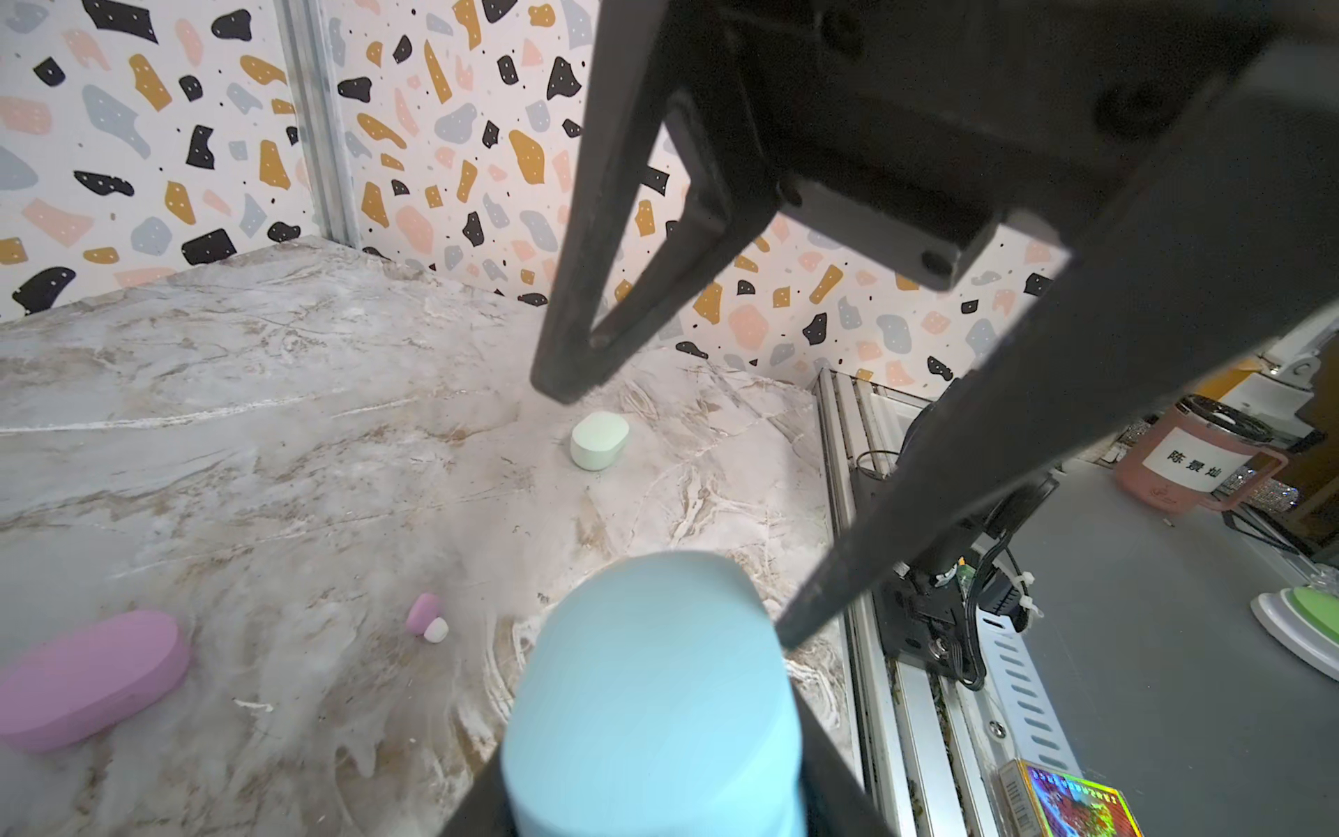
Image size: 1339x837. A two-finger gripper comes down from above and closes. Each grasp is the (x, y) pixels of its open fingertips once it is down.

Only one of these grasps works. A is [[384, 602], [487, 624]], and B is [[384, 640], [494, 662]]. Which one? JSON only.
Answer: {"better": "A", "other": "slips"}

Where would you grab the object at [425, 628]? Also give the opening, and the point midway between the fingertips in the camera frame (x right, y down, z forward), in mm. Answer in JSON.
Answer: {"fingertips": [[388, 636], [463, 612]], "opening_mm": 40, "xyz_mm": [-135, 98, 270]}

